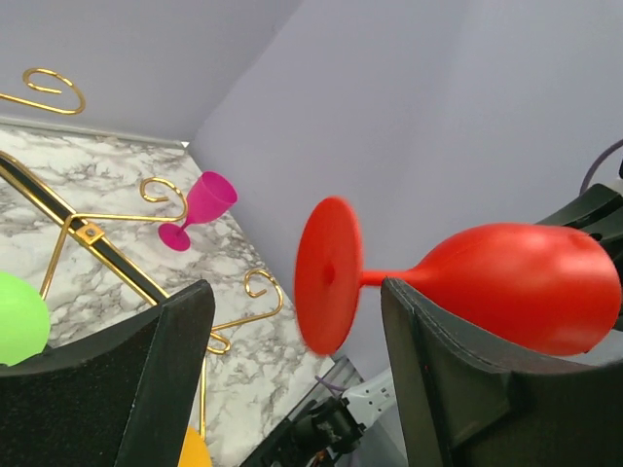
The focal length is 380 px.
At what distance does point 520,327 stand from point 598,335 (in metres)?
0.050

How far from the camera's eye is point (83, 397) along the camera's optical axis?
0.065 meters

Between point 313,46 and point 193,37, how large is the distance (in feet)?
0.915

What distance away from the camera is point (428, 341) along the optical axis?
0.091 metres

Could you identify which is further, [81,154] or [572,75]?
[81,154]

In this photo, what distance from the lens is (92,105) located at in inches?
31.35

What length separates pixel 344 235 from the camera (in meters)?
0.162

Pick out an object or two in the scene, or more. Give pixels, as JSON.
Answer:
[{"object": "red wine glass", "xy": [526, 286]}, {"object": "gold wine glass rack", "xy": [107, 253]}, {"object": "magenta glass", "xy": [195, 209]}]

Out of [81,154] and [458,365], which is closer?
[458,365]

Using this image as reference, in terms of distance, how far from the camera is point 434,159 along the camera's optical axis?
81.3 centimetres

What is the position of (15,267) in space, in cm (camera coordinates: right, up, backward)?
(-42.4, -4.0, -53.3)

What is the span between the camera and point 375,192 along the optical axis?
0.883 m

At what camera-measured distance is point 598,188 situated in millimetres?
294

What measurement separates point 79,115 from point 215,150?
0.353 meters

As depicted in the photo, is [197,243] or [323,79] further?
[323,79]

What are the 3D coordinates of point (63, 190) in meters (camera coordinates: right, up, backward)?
(-0.450, 0.087, -0.676)

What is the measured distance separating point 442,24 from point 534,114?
10.26 inches

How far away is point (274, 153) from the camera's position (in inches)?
39.12
